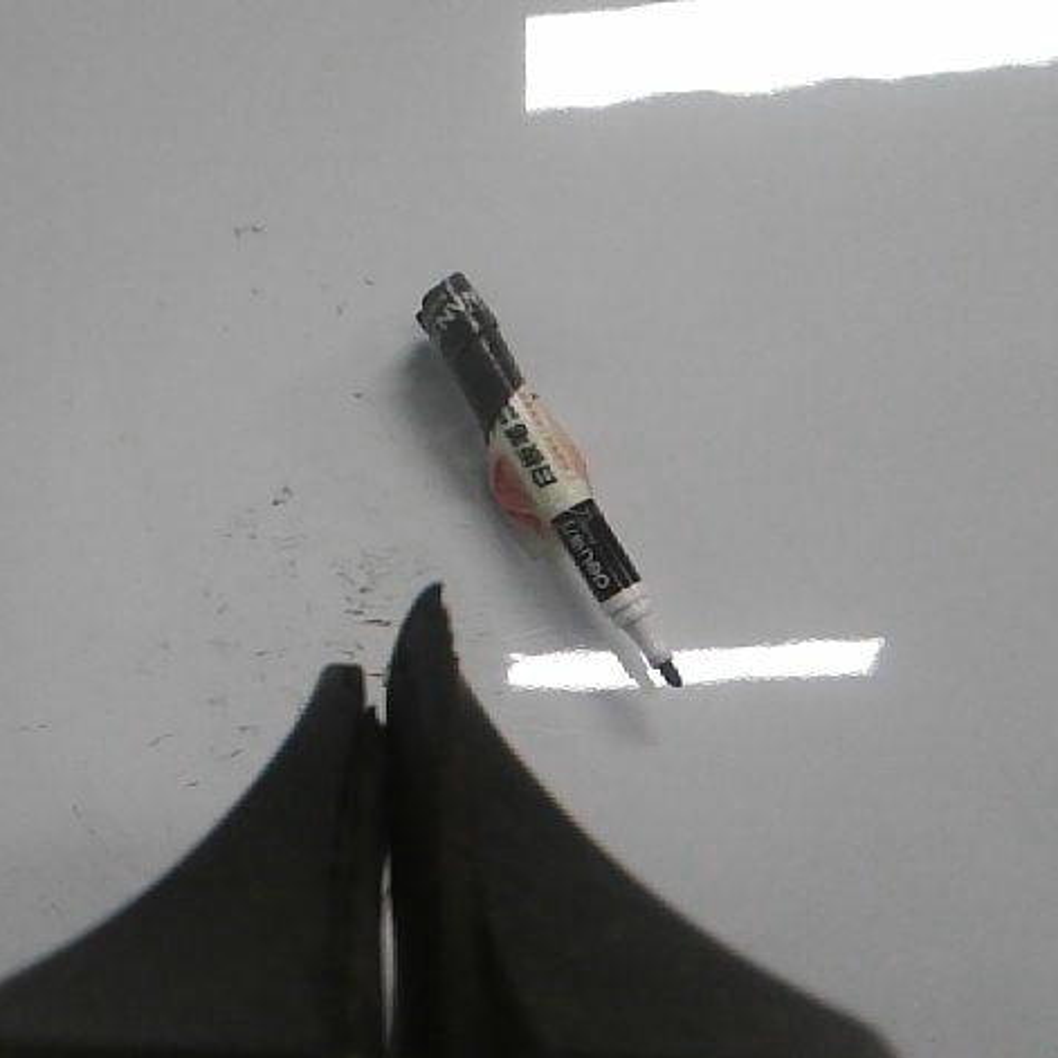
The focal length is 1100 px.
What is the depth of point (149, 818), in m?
0.329
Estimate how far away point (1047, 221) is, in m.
0.360
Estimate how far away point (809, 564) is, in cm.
34.0
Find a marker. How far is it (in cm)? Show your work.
Pixel: (535, 461)
Edge pixels: (424, 294), (667, 683)
Span in the image = √((667 - 424)² + (683 - 294)²) = 459 px
Physical span ≈ 13.7 cm
Distance = focal length × physical span / span in the image = 1100 × 13.7 / 459 = 32.8 cm
